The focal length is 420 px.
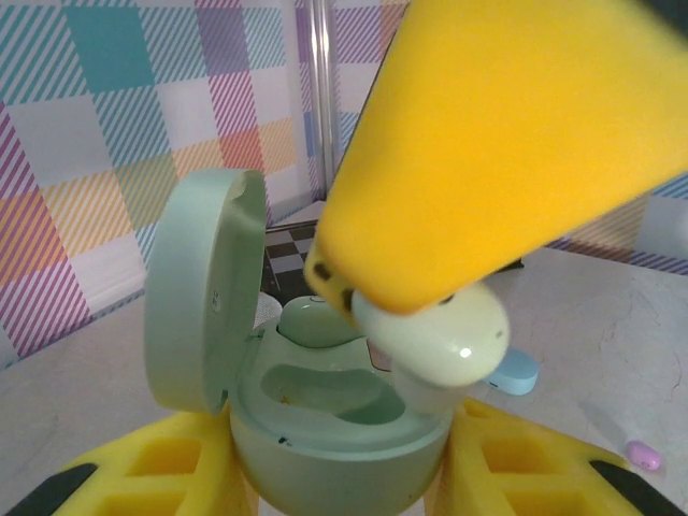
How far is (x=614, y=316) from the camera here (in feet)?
1.57

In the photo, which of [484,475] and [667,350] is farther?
[667,350]

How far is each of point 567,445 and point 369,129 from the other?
0.06 meters

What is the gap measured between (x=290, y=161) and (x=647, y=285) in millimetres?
601

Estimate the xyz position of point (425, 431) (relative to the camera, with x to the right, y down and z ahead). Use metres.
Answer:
(0.013, 0.025, 0.061)

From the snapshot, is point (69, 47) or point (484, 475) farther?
point (69, 47)

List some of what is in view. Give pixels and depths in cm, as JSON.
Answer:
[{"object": "mint earbud", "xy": [441, 333], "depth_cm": 4.9}, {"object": "mint charging case", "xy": [321, 441], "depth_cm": 5.7}]

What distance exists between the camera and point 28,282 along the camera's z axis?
47.6 cm

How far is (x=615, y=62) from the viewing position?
0.110ft

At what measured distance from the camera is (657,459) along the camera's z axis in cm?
31.1

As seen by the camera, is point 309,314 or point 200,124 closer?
point 309,314

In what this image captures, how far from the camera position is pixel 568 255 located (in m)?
0.61

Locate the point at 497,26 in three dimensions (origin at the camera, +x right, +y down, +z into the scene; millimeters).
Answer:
(13, -19, 35)

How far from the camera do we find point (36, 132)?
0.45 meters

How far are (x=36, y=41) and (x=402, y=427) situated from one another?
1.817 feet

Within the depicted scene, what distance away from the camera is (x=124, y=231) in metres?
0.56

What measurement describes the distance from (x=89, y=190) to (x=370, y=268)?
1.847ft

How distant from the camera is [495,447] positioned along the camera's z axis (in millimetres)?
66
